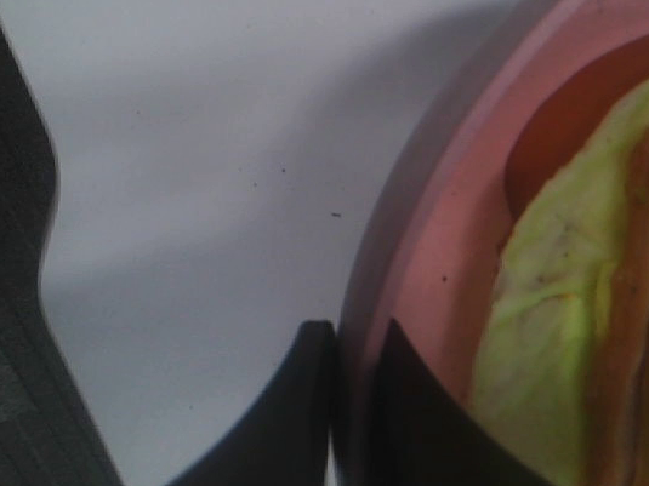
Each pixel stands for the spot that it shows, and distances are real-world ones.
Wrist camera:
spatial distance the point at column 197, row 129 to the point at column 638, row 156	14.4 centimetres
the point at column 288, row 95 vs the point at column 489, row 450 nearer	the point at column 489, row 450
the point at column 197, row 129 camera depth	21.3 centimetres
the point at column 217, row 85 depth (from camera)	21.0 centimetres
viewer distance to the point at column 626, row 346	12.6 centimetres
